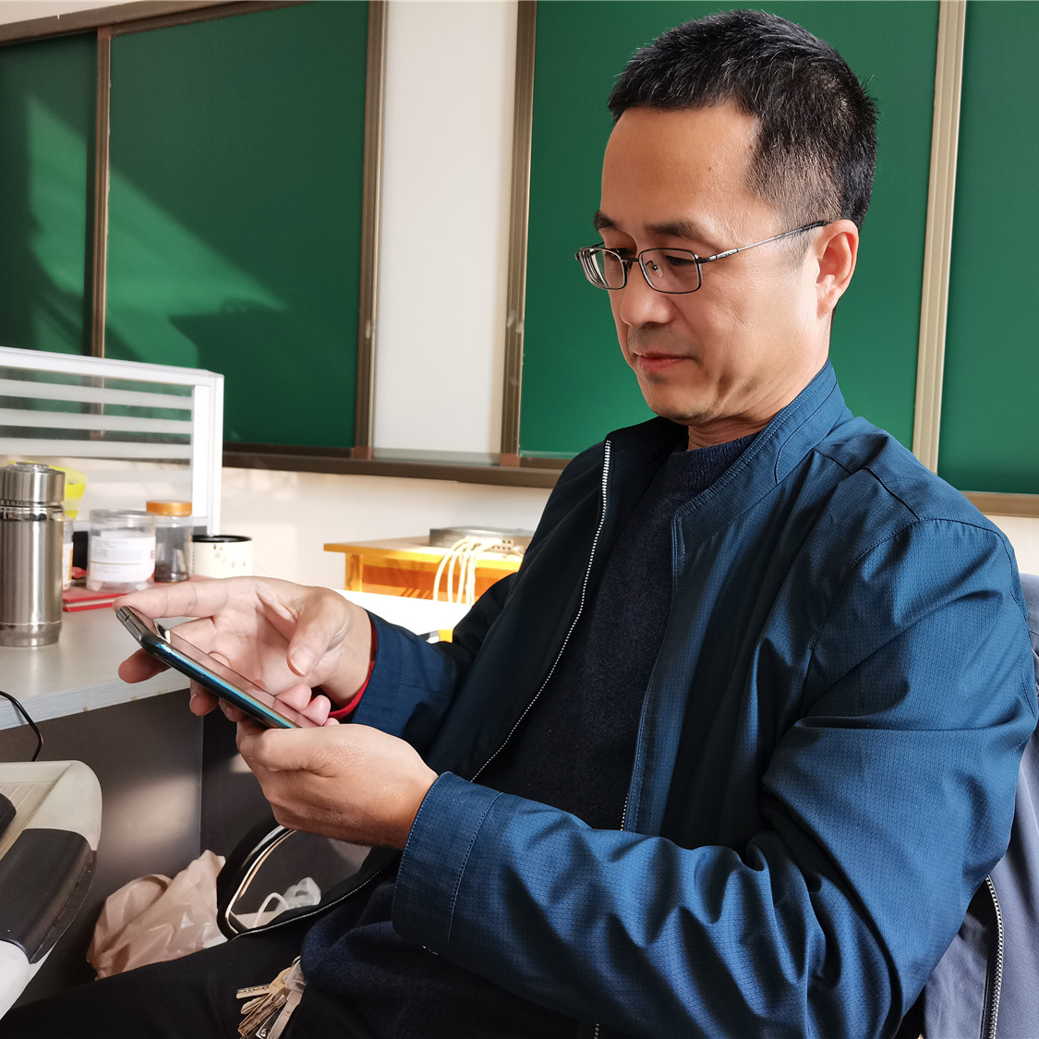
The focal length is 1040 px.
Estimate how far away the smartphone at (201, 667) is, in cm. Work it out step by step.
Edges: (116, 613), (299, 726)
Real span across the view ≈ 12.9 cm
Span in the image = sqrt((299 - 116)^2 + (726 - 613)^2) = 215 px
Distance = focal length * real span / span in the image = 1040 * 12.9 / 215 = 62.4 cm
